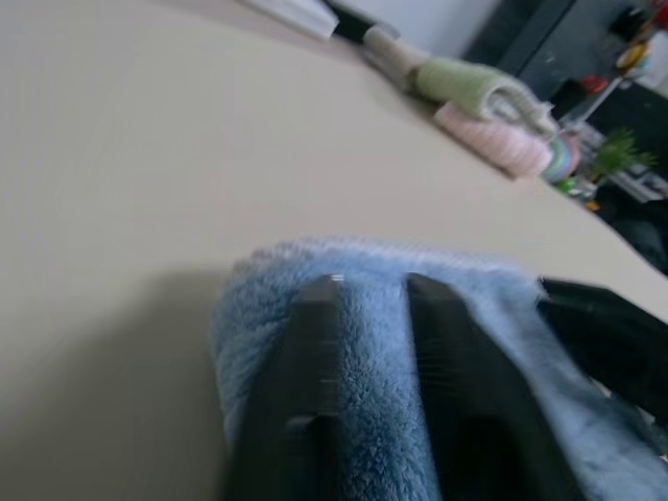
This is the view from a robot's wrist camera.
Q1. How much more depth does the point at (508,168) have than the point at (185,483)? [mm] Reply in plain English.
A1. 415 millimetres more distance.

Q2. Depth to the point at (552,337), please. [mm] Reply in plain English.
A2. It's 170 millimetres away.

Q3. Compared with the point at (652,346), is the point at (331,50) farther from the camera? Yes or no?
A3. Yes.

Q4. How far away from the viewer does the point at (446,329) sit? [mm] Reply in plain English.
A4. Estimated at 75 millimetres.

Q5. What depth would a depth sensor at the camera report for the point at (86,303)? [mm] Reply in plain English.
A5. Somewhere near 105 millimetres.

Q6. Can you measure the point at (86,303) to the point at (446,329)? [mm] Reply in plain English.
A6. That's roughly 90 millimetres.

